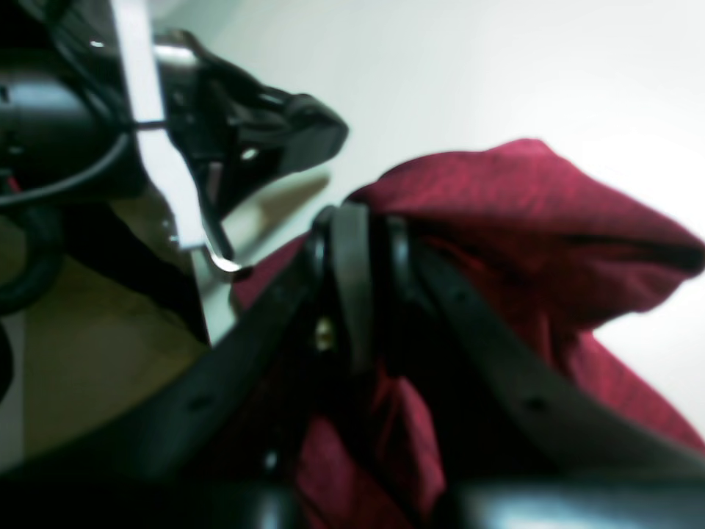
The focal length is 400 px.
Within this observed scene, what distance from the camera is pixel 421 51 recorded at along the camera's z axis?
28.1cm

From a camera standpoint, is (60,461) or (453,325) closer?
(60,461)

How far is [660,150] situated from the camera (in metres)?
0.21

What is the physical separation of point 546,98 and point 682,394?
0.584ft

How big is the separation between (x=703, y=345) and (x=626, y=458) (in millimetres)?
190

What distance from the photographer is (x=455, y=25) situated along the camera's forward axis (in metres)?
0.28

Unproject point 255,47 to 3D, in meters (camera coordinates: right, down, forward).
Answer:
(-0.077, -0.175, 0.329)

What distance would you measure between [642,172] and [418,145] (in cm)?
12.8

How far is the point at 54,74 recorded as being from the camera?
6.89 inches

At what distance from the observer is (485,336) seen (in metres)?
0.07

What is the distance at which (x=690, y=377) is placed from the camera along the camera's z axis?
0.582ft

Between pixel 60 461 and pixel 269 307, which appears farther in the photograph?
pixel 269 307

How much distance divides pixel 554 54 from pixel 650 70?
55 mm

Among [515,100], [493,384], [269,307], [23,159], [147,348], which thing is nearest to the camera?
[493,384]

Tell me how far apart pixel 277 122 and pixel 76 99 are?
8.7cm

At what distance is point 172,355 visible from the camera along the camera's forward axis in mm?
1396

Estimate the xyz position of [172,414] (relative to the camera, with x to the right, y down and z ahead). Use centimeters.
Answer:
(-2.5, 2.1, 5.7)

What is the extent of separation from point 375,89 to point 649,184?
18.0 cm

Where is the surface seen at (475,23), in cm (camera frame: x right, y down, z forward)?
(8.6, -16.8, 27.5)

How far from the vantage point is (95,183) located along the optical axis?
0.18 metres

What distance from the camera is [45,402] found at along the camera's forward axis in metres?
1.47

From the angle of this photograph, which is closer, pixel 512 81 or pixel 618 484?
pixel 618 484

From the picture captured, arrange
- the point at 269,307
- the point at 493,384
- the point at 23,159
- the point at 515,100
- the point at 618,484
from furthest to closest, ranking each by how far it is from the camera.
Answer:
the point at 515,100, the point at 23,159, the point at 269,307, the point at 493,384, the point at 618,484
